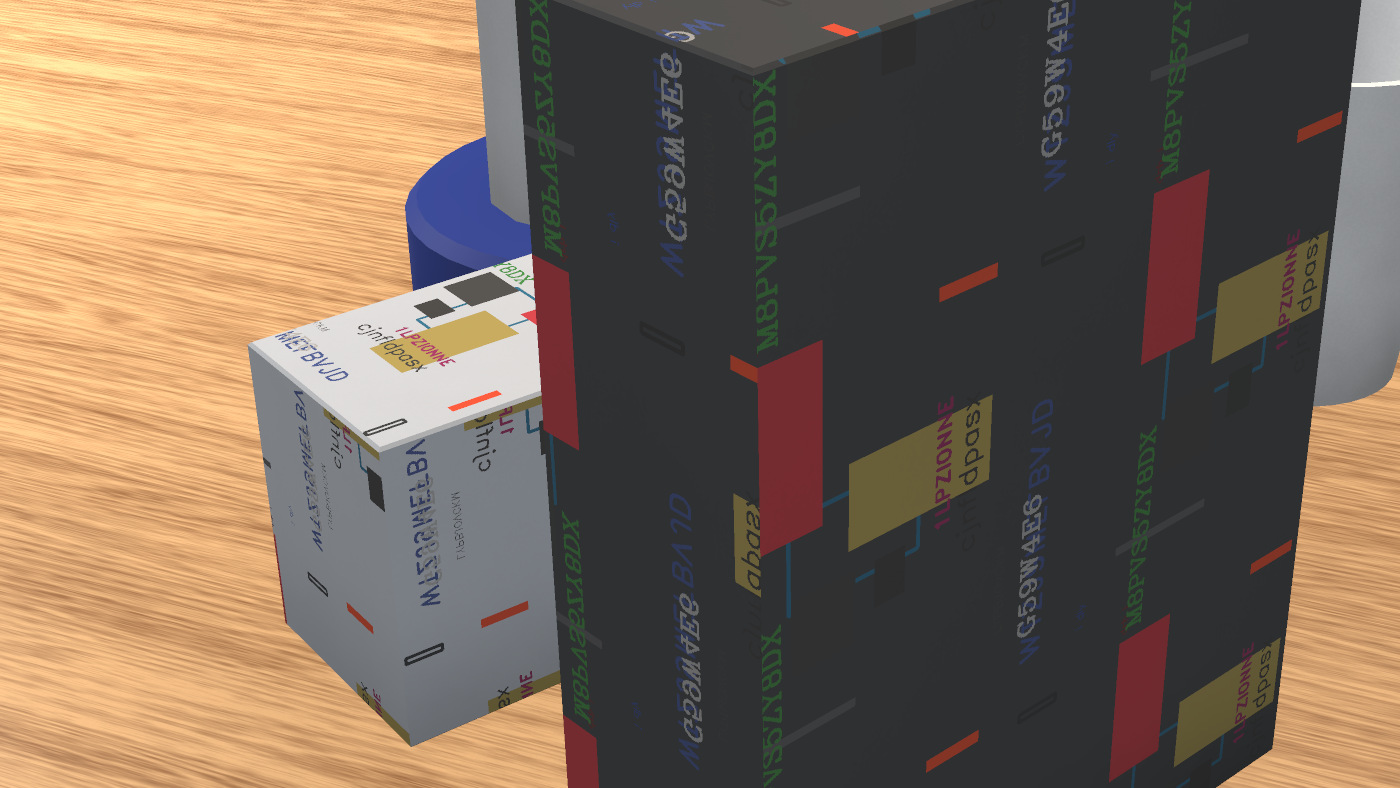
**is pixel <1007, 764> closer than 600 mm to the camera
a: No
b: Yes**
b

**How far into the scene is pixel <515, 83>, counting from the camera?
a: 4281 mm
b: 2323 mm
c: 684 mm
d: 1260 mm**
c

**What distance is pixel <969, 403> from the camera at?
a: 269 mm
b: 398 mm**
b

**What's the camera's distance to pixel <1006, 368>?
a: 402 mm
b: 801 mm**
a

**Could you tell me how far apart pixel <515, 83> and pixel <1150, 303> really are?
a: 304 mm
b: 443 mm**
a

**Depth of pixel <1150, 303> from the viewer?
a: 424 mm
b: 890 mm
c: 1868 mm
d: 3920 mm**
a

